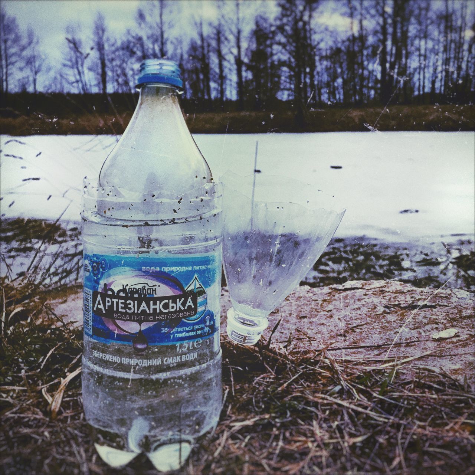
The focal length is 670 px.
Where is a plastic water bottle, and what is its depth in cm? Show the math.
Location: (153, 284)
Endpoints: (153, 464), (159, 59)
Size in pixels = sqrt((159 - 153)^2 + (464 - 59)^2) = 405 px
Actual size ≈ 27.1 cm
Distance = focal length * actual size / size in pixels = 670 * 27.1 / 405 = 44.8 cm
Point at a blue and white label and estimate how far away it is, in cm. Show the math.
Location: (150, 298)
Endpoints: (84, 300), (218, 297)
Size in pixels = sqrt((218 - 84)^2 + (300 - 297)^2) = 134 px
Actual size ≈ 8.5 cm
Distance = focal length * actual size / size in pixels = 670 * 8.5 / 134 = 42.5 cm
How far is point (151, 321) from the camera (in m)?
0.418
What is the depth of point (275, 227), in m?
0.511
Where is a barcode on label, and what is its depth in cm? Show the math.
Location: (88, 311)
Endpoints: (87, 288), (88, 334)
Size in pixels = sqrt((88 - 87)^2 + (334 - 288)^2) = 46 px
Actual size ≈ 3.0 cm
Distance = focal length * actual size / size in pixels = 670 * 3.0 / 46 = 43.7 cm
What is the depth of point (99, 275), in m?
0.426
